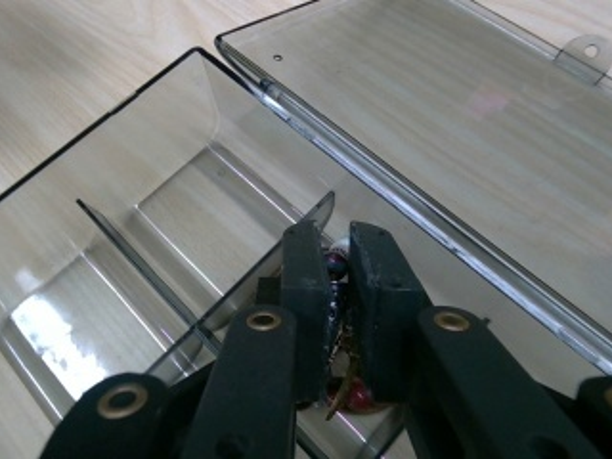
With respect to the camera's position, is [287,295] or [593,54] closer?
[287,295]

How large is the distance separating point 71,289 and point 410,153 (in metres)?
0.138

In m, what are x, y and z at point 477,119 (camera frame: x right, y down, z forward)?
(0.070, -0.045, 0.172)

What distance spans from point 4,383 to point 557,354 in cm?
18.4

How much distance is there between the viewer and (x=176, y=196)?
161 mm

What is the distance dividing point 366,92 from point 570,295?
11.0 centimetres

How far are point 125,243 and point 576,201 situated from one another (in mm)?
168

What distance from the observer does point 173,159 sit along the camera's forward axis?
0.161 m

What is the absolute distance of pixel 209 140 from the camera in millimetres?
168

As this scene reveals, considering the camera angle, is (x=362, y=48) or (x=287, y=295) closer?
(x=287, y=295)

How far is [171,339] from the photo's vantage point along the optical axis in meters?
0.141

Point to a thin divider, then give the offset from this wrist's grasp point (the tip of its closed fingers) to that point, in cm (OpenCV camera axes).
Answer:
(142,272), offset (-6.5, 0.9, 3.5)

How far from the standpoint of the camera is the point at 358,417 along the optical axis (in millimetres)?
129

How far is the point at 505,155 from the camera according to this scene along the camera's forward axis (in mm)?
165

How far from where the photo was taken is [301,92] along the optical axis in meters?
0.179

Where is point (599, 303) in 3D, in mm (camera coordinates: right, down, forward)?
(100, 25, 143)

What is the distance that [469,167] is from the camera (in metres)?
0.163
